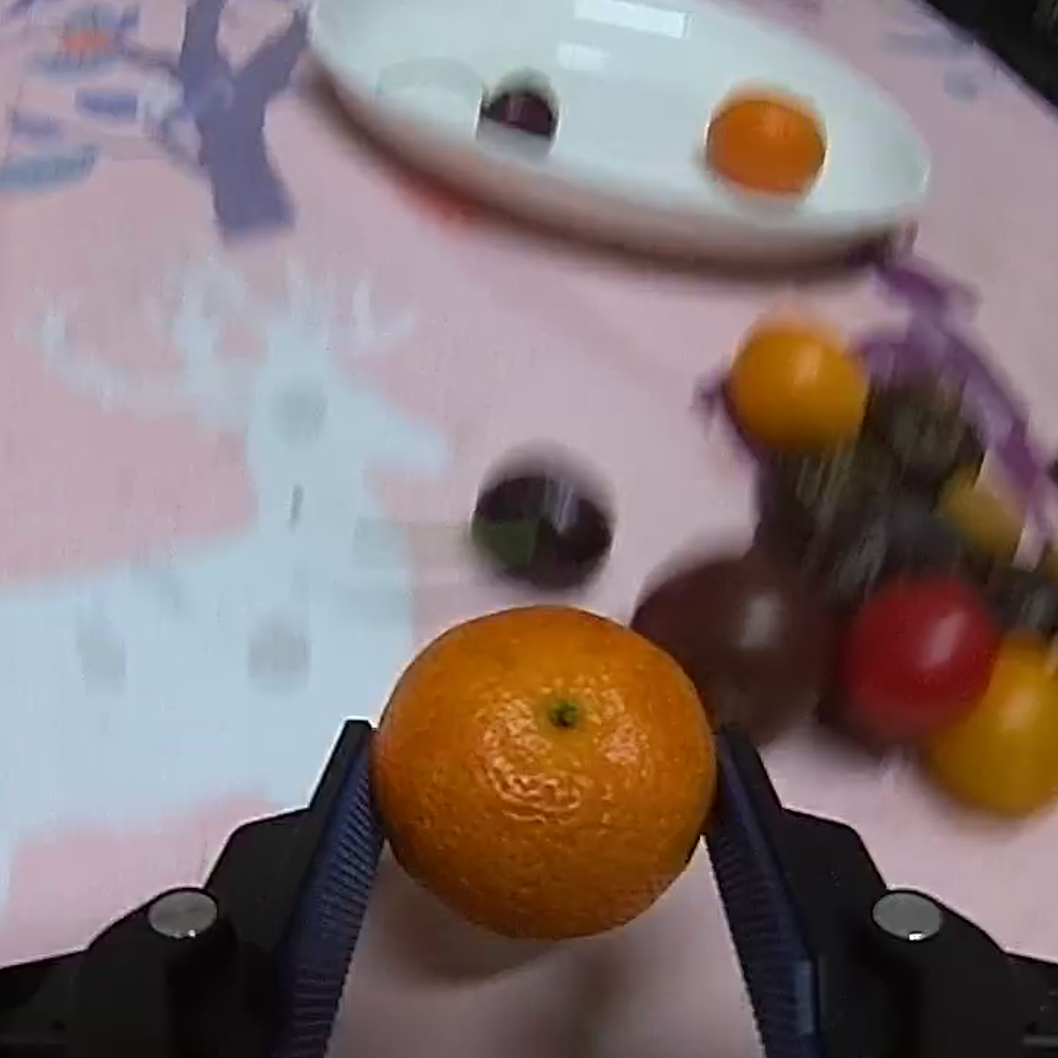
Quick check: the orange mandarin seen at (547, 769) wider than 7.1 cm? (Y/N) N
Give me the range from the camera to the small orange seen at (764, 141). 29.8 cm
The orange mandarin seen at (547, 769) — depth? 9.9 cm
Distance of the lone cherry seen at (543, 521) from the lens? 18.1 cm
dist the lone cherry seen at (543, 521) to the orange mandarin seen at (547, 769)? 8.7 cm
